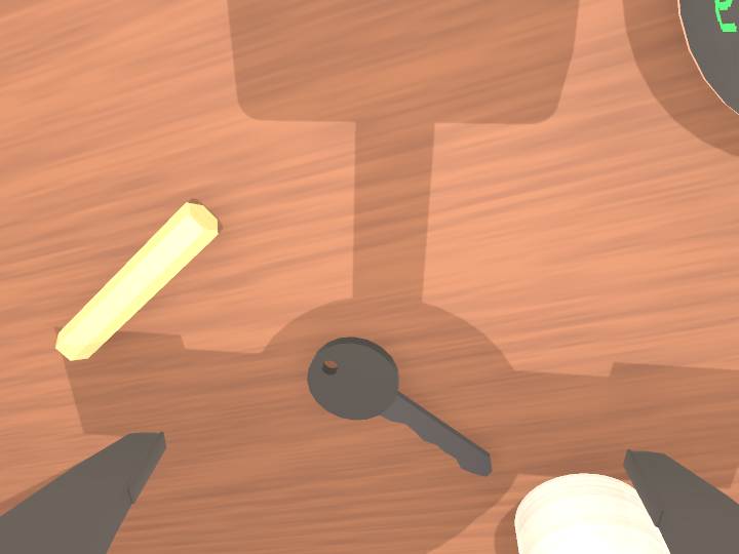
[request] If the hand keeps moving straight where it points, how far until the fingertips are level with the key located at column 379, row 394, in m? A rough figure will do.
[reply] Still 0.02 meters.
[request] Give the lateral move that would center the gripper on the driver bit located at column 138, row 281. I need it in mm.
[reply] 56 millimeters left, roughly.
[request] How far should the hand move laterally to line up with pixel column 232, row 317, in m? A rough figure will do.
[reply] Maybe 0.04 meters left.
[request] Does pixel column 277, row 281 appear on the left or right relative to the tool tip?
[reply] left
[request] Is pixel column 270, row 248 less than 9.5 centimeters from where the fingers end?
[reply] yes
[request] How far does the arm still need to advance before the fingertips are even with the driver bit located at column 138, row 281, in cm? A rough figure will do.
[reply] 2 centimeters in the pointing direction.
